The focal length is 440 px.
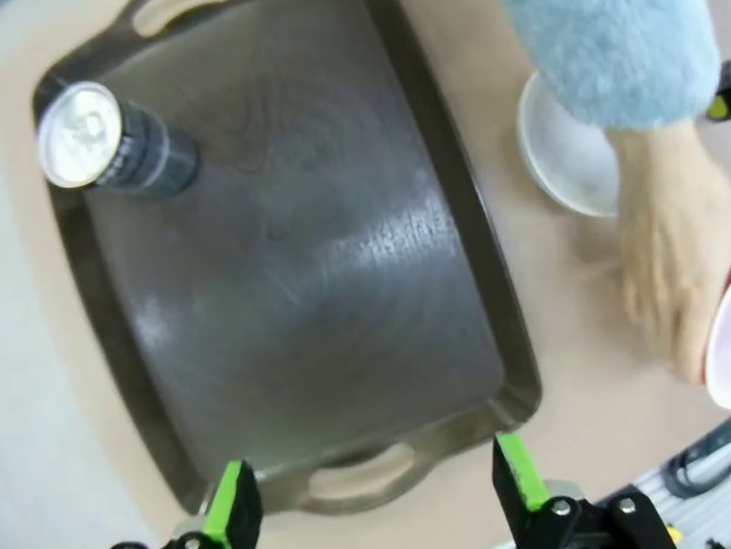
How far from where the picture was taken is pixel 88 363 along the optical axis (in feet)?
0.964

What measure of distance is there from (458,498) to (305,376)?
16.7 cm

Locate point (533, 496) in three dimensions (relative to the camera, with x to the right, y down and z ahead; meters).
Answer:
(0.043, 0.055, 0.095)

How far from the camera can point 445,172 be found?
0.937ft

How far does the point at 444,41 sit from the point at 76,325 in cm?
35.8

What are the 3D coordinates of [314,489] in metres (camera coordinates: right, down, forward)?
(-0.037, 0.160, 0.299)

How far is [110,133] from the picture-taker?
16.7 centimetres

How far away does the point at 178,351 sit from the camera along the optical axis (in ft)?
0.965

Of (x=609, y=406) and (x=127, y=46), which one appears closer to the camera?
(x=127, y=46)

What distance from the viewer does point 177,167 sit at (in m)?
0.255

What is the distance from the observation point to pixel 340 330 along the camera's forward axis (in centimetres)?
29.8

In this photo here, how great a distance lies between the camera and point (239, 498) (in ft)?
0.357

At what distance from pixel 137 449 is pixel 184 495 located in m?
0.055

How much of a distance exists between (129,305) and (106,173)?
13.9 cm

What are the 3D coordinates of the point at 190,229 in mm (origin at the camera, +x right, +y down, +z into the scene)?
(-121, -32, 285)

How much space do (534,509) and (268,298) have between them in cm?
23.3

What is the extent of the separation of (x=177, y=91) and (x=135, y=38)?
6.2 centimetres

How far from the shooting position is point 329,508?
28.2 centimetres

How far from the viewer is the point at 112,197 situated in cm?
28.1
